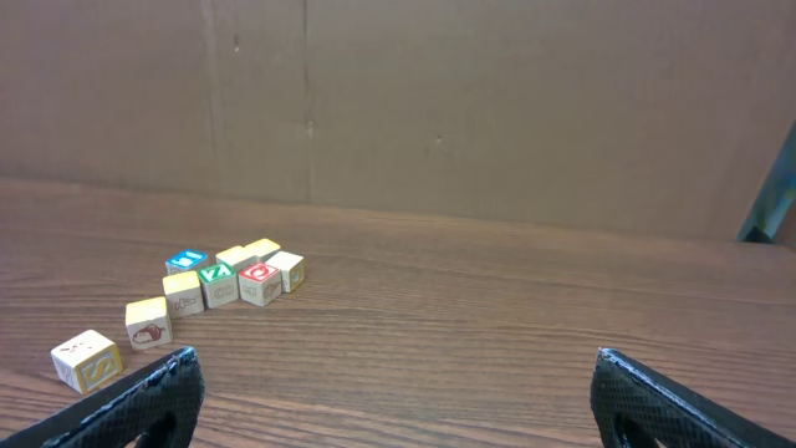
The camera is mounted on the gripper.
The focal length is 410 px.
**Question:** From the camera's view, which side of the pale violin block @ [258, 278] should I push, right or left, to slide it toward the yellow-faced cube @ [87, 360]?
(A) left
(B) right
**Answer:** (B)

**Question:** When the yellow-faced cube @ [87, 360] is spotted after the green-faced cube @ [217, 275] during a straight side-to-side glance across the photo, toward which side, left or right, is the glance moving?
(A) left
(B) right
**Answer:** (A)

**Question:** Suppose I mirror this picture across its vertical axis. Would the pale violin block @ [258, 278] then appear on the left or right?
(A) left
(B) right
**Answer:** (B)

